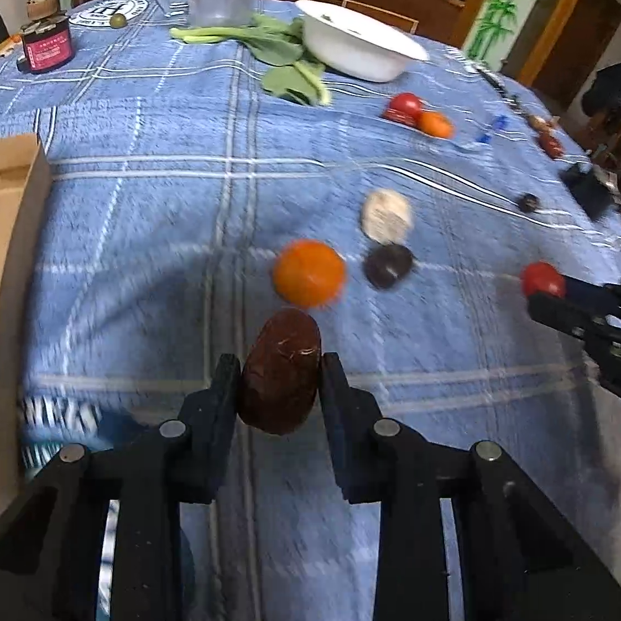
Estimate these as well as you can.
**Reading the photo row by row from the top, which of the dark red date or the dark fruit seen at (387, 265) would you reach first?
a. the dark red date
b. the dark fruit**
b

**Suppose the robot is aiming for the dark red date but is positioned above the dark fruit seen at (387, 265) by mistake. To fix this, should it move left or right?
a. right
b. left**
b

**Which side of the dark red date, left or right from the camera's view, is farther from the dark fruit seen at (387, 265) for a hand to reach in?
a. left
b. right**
a

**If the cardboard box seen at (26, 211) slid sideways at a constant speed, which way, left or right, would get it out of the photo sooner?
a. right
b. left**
b

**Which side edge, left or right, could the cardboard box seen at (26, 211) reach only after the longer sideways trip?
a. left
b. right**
b

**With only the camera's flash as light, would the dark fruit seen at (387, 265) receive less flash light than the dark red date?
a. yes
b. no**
a

